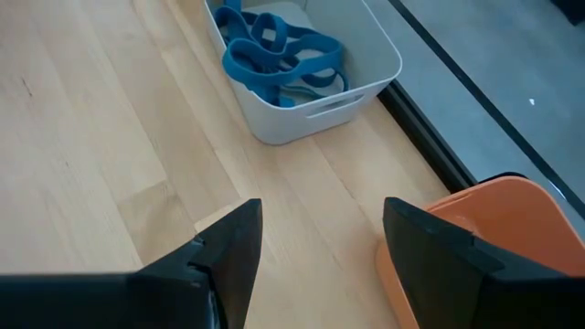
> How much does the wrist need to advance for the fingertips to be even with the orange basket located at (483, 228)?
About 15.5 centimetres
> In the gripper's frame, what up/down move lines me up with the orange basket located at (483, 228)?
10.5 centimetres down
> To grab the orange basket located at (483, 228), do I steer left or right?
Right
